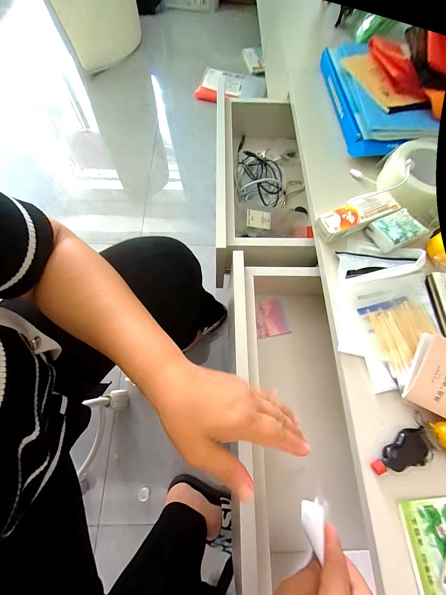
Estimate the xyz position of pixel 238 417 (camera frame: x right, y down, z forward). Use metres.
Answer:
(0.012, 0.097, 0.187)

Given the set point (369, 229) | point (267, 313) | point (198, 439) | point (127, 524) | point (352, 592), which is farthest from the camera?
point (127, 524)

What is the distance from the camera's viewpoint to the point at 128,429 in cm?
63.5

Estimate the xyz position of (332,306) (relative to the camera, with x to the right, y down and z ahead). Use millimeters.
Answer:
(165, 14, 348)

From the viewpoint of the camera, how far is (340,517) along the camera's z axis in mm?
392

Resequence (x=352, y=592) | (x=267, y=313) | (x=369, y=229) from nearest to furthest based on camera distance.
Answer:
(x=352, y=592), (x=369, y=229), (x=267, y=313)

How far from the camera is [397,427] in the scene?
293mm

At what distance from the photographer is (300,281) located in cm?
47.6

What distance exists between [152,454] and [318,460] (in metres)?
0.425

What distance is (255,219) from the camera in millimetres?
505

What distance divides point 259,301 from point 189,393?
321 mm

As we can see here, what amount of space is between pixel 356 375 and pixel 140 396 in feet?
1.875

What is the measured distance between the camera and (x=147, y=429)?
2.056ft

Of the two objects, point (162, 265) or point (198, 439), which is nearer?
point (198, 439)

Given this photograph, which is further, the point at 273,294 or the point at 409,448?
the point at 273,294

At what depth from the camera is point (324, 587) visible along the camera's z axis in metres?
0.196

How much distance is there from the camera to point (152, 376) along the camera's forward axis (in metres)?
0.201

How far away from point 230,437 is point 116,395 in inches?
22.31

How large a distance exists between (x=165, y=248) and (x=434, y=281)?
16.21 inches

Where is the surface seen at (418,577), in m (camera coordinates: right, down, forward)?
(0.206, 0.296, 0.244)

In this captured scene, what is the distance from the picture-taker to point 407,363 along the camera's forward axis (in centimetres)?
29.9

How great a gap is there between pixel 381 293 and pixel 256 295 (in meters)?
0.222

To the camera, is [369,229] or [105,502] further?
[105,502]
